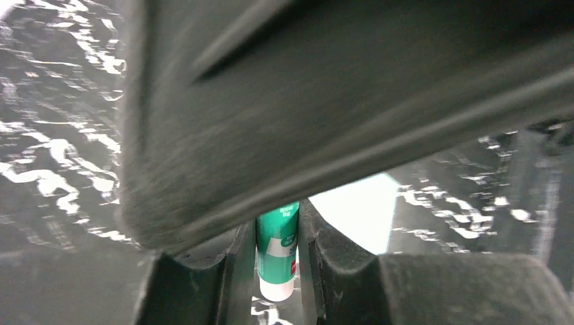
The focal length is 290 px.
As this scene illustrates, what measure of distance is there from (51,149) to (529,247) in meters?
0.61

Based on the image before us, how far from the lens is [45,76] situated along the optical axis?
37.1cm

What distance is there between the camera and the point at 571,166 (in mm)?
410

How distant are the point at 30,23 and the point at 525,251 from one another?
717 millimetres

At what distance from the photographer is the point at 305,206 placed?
0.409 feet

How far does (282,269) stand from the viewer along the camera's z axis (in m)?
0.13

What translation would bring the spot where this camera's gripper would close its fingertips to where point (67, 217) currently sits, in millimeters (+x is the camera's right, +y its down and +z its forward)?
(-241, 41, 179)

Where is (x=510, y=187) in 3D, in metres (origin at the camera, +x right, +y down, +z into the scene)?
(0.311, 0.030, 0.393)

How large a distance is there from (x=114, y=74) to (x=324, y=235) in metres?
0.40

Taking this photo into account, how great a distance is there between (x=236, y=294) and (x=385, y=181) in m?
0.33

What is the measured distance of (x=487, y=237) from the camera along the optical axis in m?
0.37

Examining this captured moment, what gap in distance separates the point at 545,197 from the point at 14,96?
2.316 ft

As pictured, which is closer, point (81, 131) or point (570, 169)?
point (81, 131)

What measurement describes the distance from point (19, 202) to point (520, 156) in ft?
2.11

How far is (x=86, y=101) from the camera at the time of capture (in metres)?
0.37

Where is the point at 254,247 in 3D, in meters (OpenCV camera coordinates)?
(-0.011, 0.035, 0.124)

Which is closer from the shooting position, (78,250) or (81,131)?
(78,250)

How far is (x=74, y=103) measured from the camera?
1.197ft

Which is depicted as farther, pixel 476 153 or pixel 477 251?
pixel 476 153

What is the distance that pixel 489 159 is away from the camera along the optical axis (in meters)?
0.40

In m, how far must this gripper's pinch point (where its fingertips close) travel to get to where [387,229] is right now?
0.26

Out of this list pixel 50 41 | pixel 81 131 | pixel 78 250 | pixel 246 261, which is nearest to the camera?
pixel 246 261

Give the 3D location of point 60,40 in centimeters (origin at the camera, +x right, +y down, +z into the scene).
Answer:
(-29.6, -16.7, 38.6)

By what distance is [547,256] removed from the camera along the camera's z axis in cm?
37.0

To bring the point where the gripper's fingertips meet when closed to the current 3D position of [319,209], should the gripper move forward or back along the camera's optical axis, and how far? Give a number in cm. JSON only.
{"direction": "forward", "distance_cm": 20.7}

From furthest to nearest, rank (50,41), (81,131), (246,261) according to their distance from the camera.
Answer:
(50,41), (81,131), (246,261)

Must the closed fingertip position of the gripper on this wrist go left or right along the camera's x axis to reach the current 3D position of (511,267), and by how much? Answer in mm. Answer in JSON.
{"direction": "right", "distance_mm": 28}
